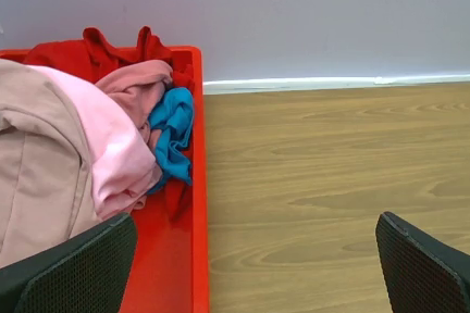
Operator: Looking down the gripper's axis, how far ahead of the tips is the pink cloth @ (124, 168) in centimeters? Tell me briefly.
Robot: Still 20.1 cm.
Operator: For alignment with the pink cloth @ (124, 168), what lateral step should the arm take in centimeters? Tell me briefly.
Robot: 14.5 cm left, roughly.
